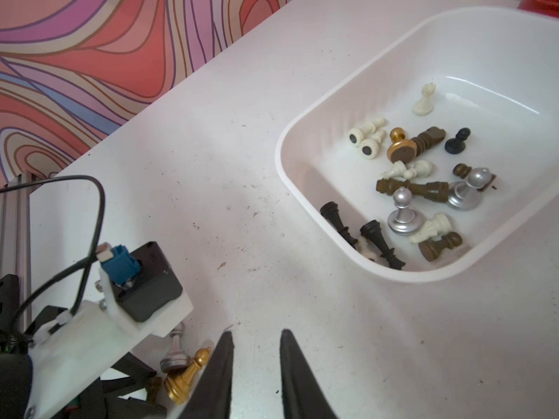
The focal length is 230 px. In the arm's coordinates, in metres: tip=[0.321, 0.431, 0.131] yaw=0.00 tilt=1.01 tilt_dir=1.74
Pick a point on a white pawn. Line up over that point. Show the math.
White pawn: pixel (421, 108)
Going straight down, the gripper lands at: (295, 348)
Offset right in the image ~ 0.156 m
Offset up in the image ~ 0.216 m
Image right, in the arm's axes = (cos(yaw), sin(yaw)) = (cos(0.00), sin(0.00)) = (1.000, 0.000)
Image up, in the arm's axes = (-sin(yaw), cos(yaw)) = (0.000, 1.000)
Move = offset right * image right + offset up * image up = 0.156 * (1.000, 0.000) + 0.216 * (0.000, 1.000) = (0.156, 0.216) m
Goal = tip + move = (0.321, 0.431) + (0.156, 0.216) = (0.477, 0.647) m
Distance to move = sqrt(0.156**2 + 0.216**2) = 0.266 m
Lined up already (within 0.02 m)? 0.266 >= 0.02, so no
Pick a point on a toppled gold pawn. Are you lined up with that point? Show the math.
Toppled gold pawn: pixel (177, 383)
Going straight down, the gripper lands at: (295, 348)
Offset right in the image ~ -0.102 m
Offset up in the image ~ -0.025 m
Image right, in the arm's axes = (cos(yaw), sin(yaw)) = (cos(0.00), sin(0.00)) = (1.000, 0.000)
Image up, in the arm's axes = (-sin(yaw), cos(yaw)) = (0.000, 1.000)
Move = offset right * image right + offset up * image up = -0.102 * (1.000, 0.000) + (-0.025) * (0.000, 1.000) = (-0.102, -0.025) m
Goal = tip + move = (0.321, 0.431) + (-0.102, -0.025) = (0.219, 0.406) m
Distance to move = sqrt((-0.102)**2 + (-0.025)**2) = 0.105 m
Lined up (within 0.02 m)? 0.105 >= 0.02, so no
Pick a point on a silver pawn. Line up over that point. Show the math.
Silver pawn: pixel (405, 220)
Going straight down, the gripper lands at: (295, 348)
Offset right in the image ~ 0.104 m
Offset up in the image ~ 0.091 m
Image right, in the arm's axes = (cos(yaw), sin(yaw)) = (cos(0.00), sin(0.00)) = (1.000, 0.000)
Image up, in the arm's axes = (-sin(yaw), cos(yaw)) = (0.000, 1.000)
Move = offset right * image right + offset up * image up = 0.104 * (1.000, 0.000) + 0.091 * (0.000, 1.000) = (0.104, 0.091) m
Goal = tip + move = (0.321, 0.431) + (0.104, 0.091) = (0.425, 0.522) m
Distance to move = sqrt(0.104**2 + 0.091**2) = 0.138 m
Lined up already (within 0.02 m)? 0.138 >= 0.02, so no
